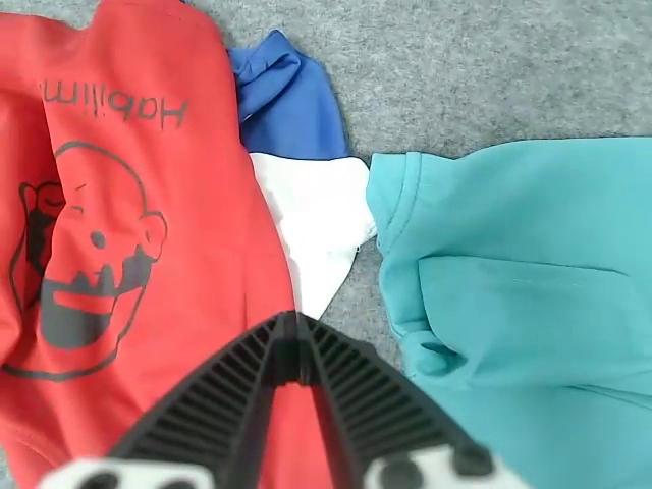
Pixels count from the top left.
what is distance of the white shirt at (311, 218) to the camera 0.249 m.
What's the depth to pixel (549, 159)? 0.245 m.
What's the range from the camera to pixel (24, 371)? 0.238 m.
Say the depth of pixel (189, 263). 0.229 m.
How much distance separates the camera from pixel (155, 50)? 0.260 m.
